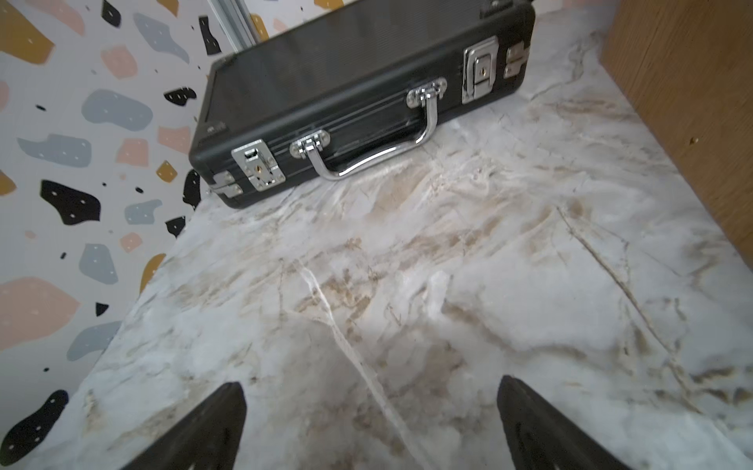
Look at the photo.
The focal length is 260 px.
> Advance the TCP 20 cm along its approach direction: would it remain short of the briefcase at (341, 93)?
No
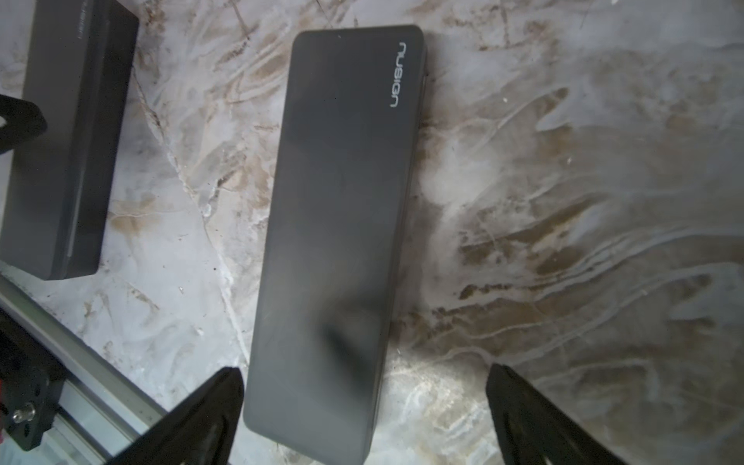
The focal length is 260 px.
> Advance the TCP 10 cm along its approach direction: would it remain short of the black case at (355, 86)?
No
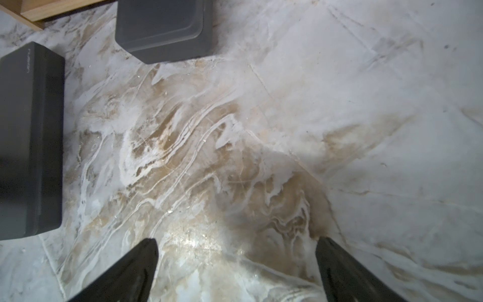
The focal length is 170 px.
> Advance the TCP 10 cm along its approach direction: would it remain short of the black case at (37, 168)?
No
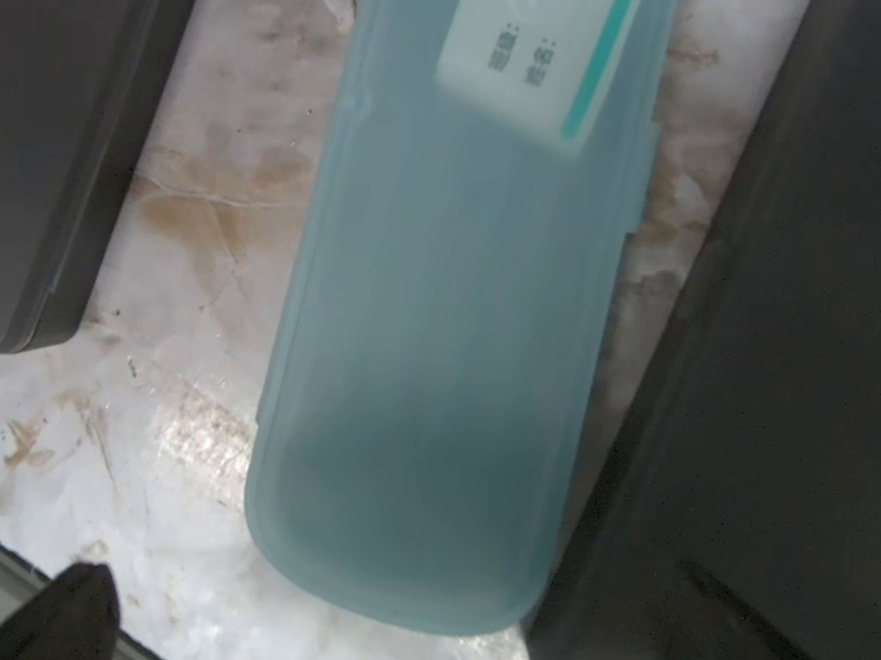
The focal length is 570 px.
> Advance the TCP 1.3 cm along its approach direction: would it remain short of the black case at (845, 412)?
Yes
